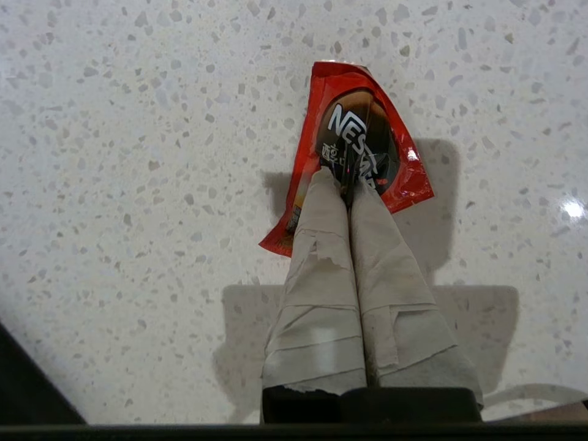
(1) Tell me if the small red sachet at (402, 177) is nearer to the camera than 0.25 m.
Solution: yep
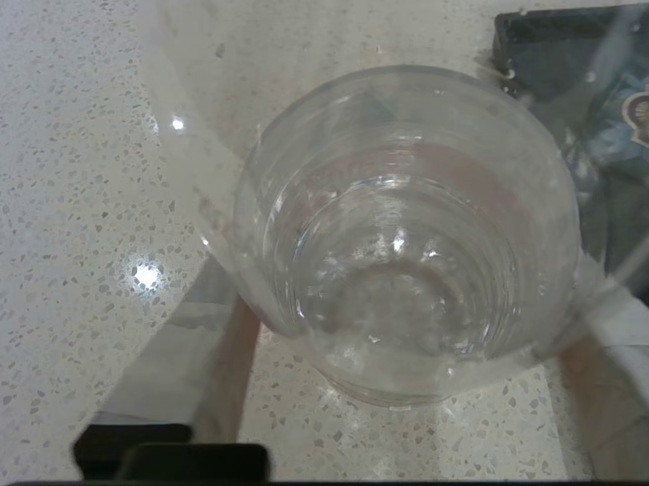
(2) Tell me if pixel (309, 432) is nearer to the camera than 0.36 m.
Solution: yep
